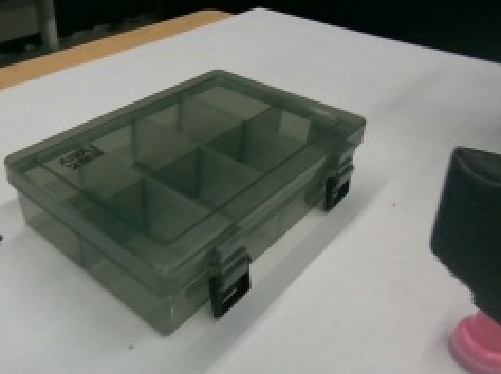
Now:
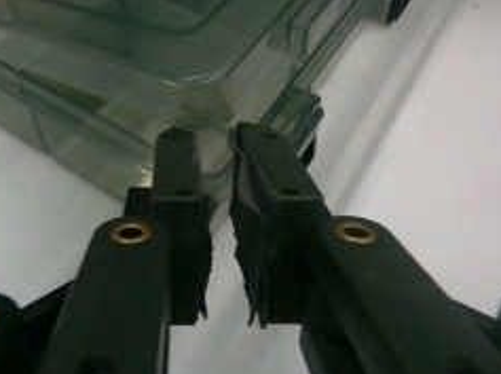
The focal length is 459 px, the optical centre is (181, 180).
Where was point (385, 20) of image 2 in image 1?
[324, 208]
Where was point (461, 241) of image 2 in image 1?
[342, 355]
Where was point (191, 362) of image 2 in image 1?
out of view
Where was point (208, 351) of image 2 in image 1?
out of view
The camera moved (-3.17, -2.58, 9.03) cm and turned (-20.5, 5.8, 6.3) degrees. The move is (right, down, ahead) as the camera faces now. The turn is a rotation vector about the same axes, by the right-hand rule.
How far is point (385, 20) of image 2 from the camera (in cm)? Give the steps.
Same point in image 1: (324, 208)
Lens distortion: small
With the camera's turn undone = (324, 208) rotated by (20.5, -5.8, -6.3) degrees = (273, 27)
Disparity in x = 273 - 385 = -112 px
Pixels from centre = 273 - 181 = 92 px
Depth = (focal length × move right - pixels from centre × move ahead) / disparity = (459 × (-3.17) - 92 × 9.03) / (-112) = (-1455.03 - 830.76) / (-112) = -2285.79 / (-112) = 20.4 cm
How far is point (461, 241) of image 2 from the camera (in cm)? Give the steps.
Same point in image 1: (342, 355)
Lens distortion: small
With the camera's turn undone = (342, 355) rotated by (20.5, -5.8, -6.3) degrees = (291, 166)
Disparity in x = 291 - 461 = -170 px
Pixels from centre = 291 - 181 = 110 px
Depth = (focal length × move right - pixels from centre × move ahead) / disparity = (459 × (-3.17) - 110 × 9.03) / (-170) = (-1455.03 - 993.3) / (-170) = -2448.33 / (-170) = 14.4 cm
